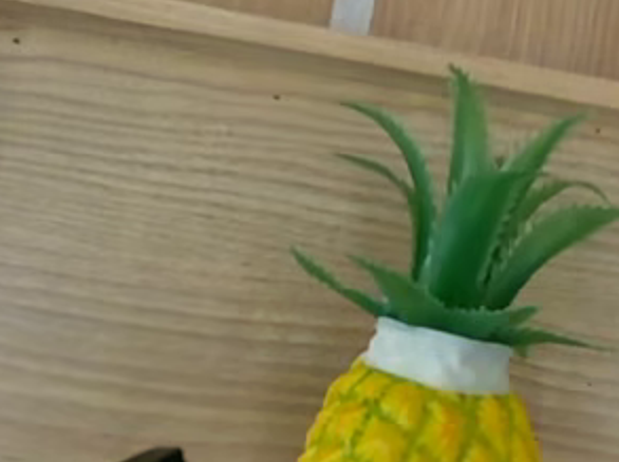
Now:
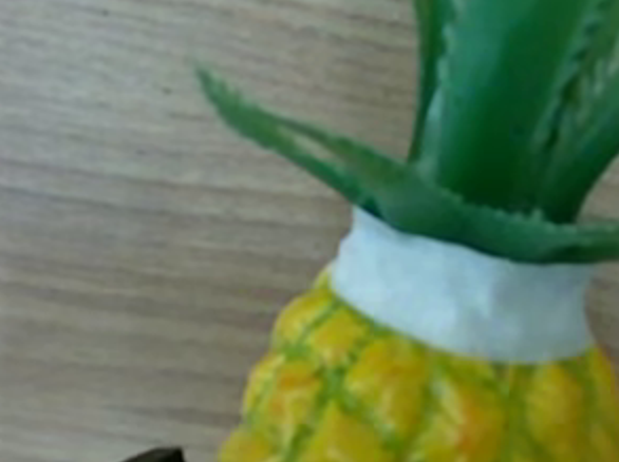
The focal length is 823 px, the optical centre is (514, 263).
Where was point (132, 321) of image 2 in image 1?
[213, 411]
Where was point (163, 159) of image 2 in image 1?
[241, 305]
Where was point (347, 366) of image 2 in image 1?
[380, 398]
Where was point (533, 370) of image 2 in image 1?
[480, 398]
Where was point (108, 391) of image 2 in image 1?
[193, 459]
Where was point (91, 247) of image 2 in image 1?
[189, 363]
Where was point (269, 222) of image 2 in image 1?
[307, 344]
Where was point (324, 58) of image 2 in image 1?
[345, 243]
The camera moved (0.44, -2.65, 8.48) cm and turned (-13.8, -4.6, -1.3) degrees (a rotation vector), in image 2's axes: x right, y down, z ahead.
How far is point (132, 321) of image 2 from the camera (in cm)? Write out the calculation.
Match in image 1: (213, 411)
Lens distortion: small
Corrected for the turn = (213, 411) rotated by (13.8, 4.6, 1.3) degrees = (289, 204)
Parallax in x = 289 − 132 = 157 px
Pixels from centre = 289 − 514 = -225 px
Depth = (focal length × move right − pixels from centre × move ahead) ÷ parallax = (823 × 0.44 − (-225) × 8.48) ÷ 157 = (362.12 − (-1908)) ÷ 157 = 2270.12 ÷ 157 = 14.5 cm
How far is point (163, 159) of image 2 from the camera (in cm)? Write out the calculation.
Match in image 1: (241, 305)
Lens distortion: small
Corrected for the turn = (241, 305) rotated by (13.8, 4.6, 1.3) degrees = (310, 101)
Parallax in x = 310 − 163 = 147 px
Pixels from centre = 310 − 514 = -204 px
Depth = (focal length × move right − pixels from centre × move ahead) ÷ parallax = (823 × 0.44 − (-204) × 8.48) ÷ 147 = (362.12 − (-1729.92)) ÷ 147 = 2092.04 ÷ 147 = 14.2 cm
